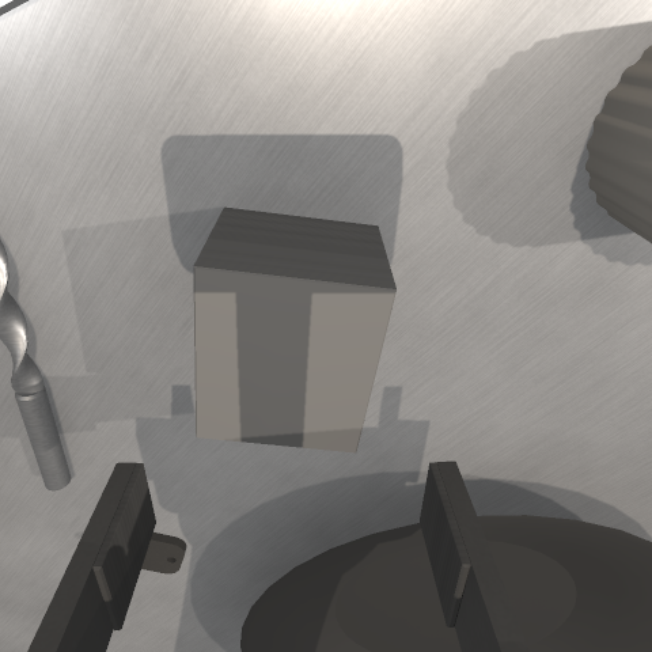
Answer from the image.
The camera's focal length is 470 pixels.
Q: how far are the fingertips from the drill bit at 25,368, in mm?
Around 92 millimeters to the drill bit at 25,368.

From the gripper's perspective, how far above or below its aim is the key at 165,553, in mm?
That's 95 millimeters down, gripper frame.

How close are the fingertips to the block at 288,329, distance-wise, in mm?
Distance is 37 millimeters.

